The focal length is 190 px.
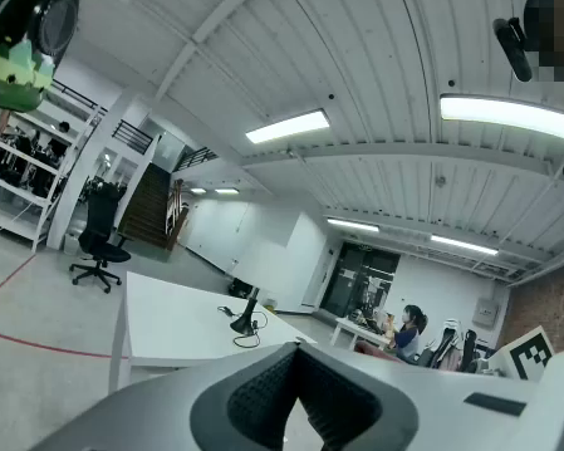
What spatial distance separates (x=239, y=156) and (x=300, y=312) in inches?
157.87

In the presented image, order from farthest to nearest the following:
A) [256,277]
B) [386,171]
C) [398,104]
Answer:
[386,171] > [398,104] > [256,277]

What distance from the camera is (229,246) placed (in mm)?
4992

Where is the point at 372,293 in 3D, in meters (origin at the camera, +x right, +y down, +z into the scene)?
(1.008, 0.740, 1.875)

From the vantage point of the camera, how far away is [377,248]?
186.22 inches

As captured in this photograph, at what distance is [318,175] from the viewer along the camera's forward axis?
11.358ft

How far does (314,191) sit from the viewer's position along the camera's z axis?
4126mm

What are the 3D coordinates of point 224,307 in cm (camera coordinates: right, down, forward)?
(-27.2, 37.2, 80.7)

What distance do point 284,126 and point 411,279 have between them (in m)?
4.431

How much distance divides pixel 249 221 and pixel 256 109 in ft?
9.598

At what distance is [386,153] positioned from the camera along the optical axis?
2000 millimetres

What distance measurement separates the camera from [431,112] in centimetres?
140.7

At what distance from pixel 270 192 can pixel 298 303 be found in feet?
9.343

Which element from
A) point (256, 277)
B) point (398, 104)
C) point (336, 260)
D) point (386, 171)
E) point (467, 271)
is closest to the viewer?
point (256, 277)

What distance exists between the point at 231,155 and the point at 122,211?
2.962m

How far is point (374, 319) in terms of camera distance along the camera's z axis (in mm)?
1711

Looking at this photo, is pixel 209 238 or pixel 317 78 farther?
pixel 209 238

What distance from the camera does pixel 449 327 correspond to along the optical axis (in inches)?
50.72

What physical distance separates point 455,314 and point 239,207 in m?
6.250

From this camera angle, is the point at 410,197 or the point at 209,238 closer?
the point at 410,197

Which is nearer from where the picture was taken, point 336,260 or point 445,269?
point 445,269

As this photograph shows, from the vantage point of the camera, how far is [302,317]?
4492mm

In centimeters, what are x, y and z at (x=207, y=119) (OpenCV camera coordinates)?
(-129.2, -186.5, 307.6)
